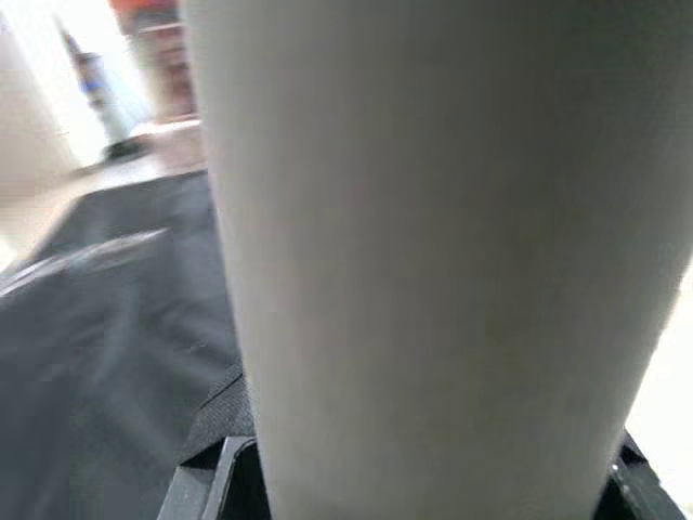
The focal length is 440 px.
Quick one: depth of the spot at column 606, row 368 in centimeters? Approximately 5 centimetres.
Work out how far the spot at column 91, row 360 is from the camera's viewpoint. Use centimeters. 26 centimetres.
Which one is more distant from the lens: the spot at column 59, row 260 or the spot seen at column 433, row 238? The spot at column 59, row 260, I'd say.
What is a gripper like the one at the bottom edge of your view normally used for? Grasping and holding objects
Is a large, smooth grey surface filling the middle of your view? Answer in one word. Yes
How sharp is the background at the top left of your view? Blurry and partly overexposed
